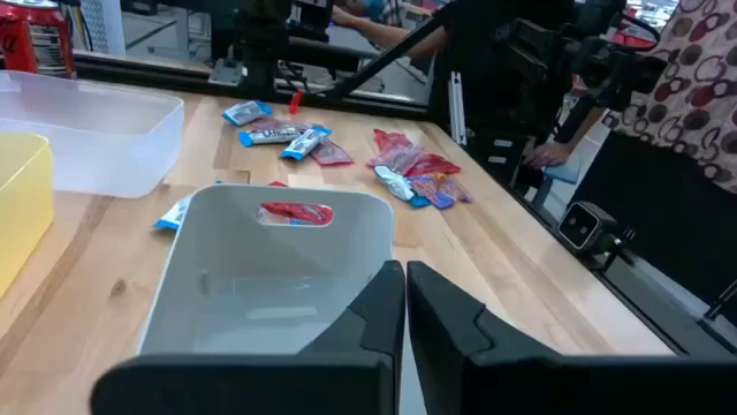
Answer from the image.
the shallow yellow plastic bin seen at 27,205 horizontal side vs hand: left
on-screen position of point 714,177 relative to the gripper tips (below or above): above
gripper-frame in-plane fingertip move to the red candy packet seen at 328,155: left: 7.2 cm / down: 5.0 cm
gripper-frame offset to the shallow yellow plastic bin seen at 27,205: left: 25.0 cm / down: 2.9 cm / forward: 14.5 cm
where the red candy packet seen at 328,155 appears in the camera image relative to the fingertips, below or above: above
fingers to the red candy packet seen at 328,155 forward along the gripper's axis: 42.4 cm
